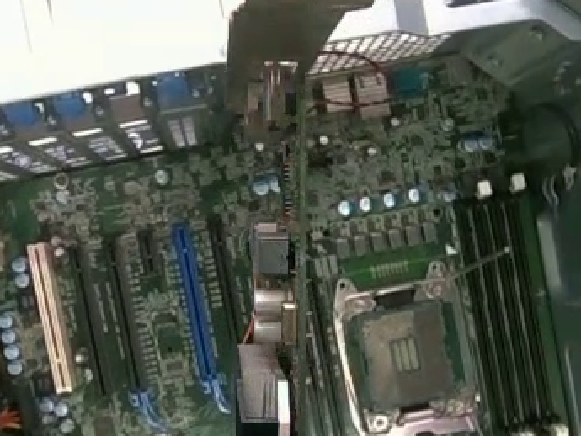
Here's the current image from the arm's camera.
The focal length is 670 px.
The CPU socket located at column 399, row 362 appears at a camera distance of 39 cm.
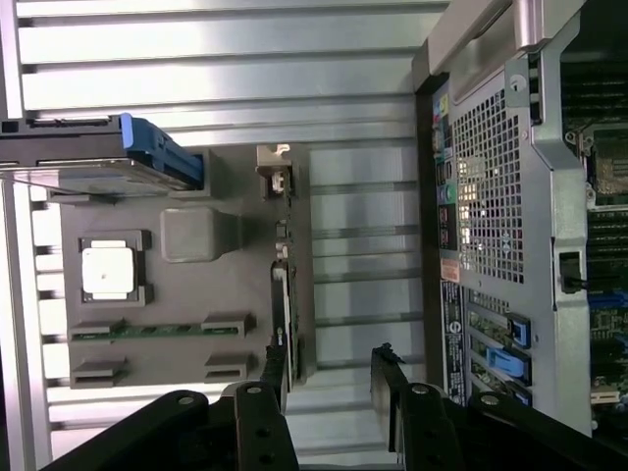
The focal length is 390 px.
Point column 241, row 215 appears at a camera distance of 34 cm.
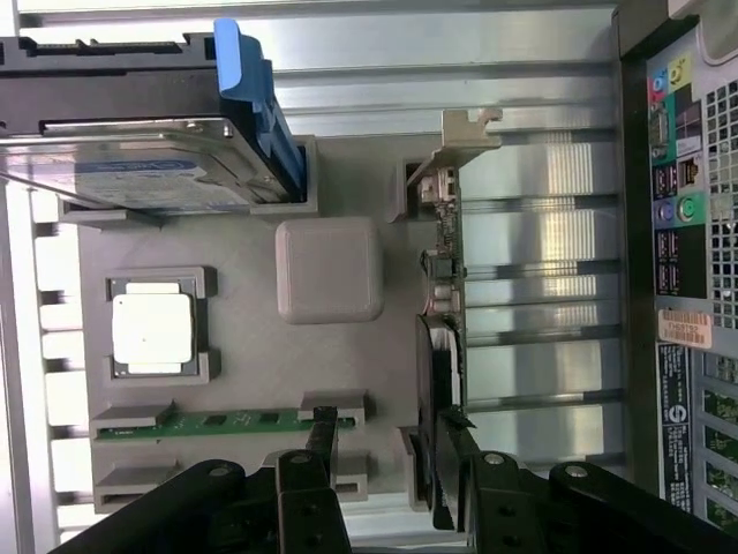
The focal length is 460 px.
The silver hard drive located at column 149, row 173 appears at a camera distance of 16 cm.
